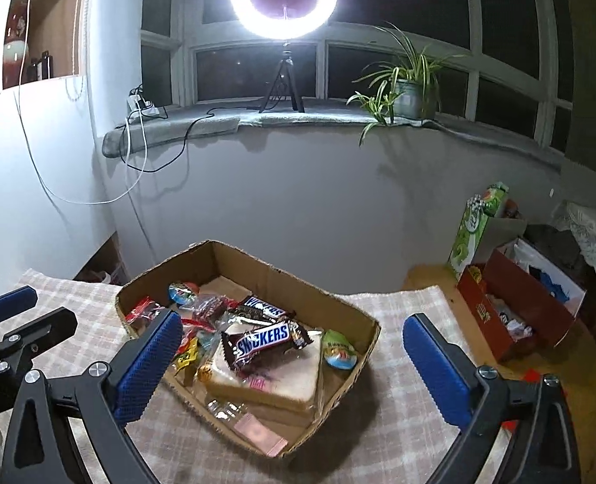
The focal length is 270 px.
camera range to the point at (388, 53) (millimeters): 1076
camera range to the point at (179, 262) (millimeters): 332
camera range to the point at (494, 333) (millimeters): 507
camera range to the point at (301, 262) (millimeters): 796
camera range to the point at (103, 88) (millimeters): 550
camera range to the point at (195, 50) (millimeters): 1050
